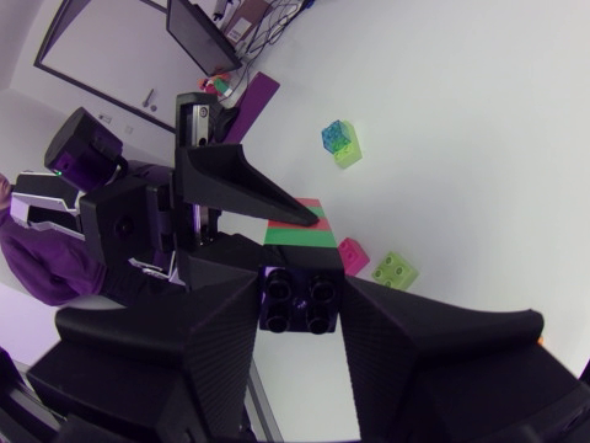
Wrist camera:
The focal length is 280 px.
Operator: Compute the depth of the spot at pixel [459, 396] in camera coordinates.
Robot: approx. 3.2 centimetres
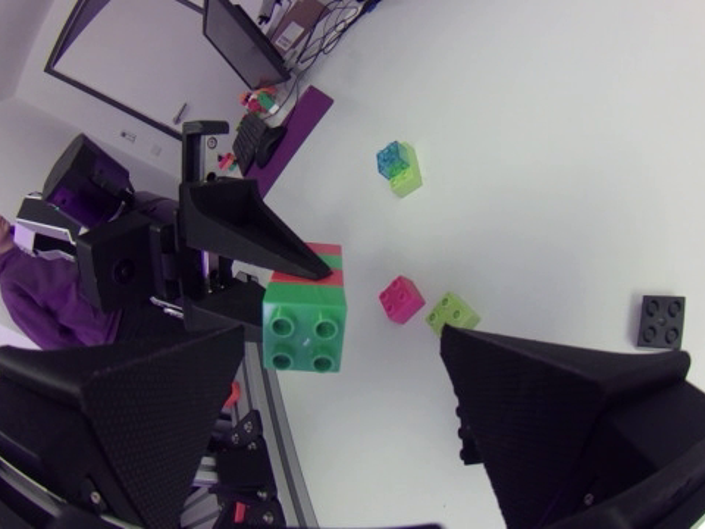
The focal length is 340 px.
Operator: Compute the depth of the spot at pixel [594, 119] in camera coordinates.
Robot: approx. 21.4 centimetres
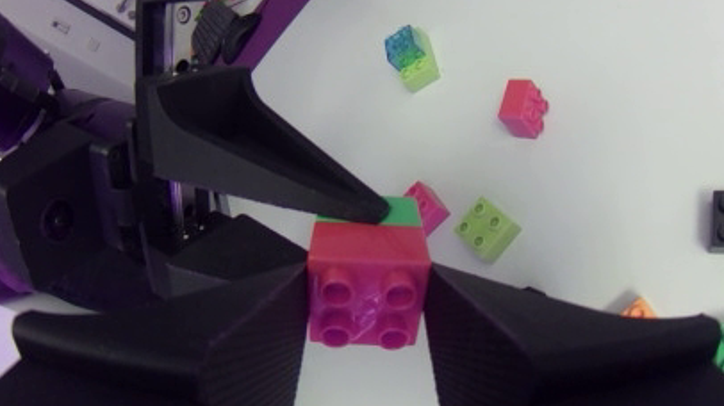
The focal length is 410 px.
Operator: Compute the depth of the spot at pixel [291, 77] in camera coordinates.
Robot: approx. 56.8 centimetres
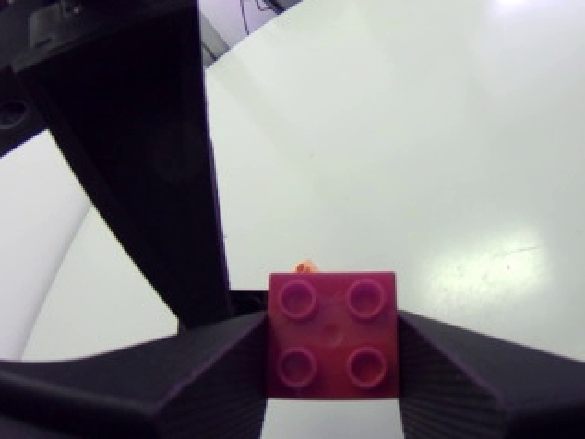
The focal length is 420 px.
Operator: Compute the depth of the spot at pixel [510, 214] in camera coordinates.
Robot: approx. 23.1 centimetres
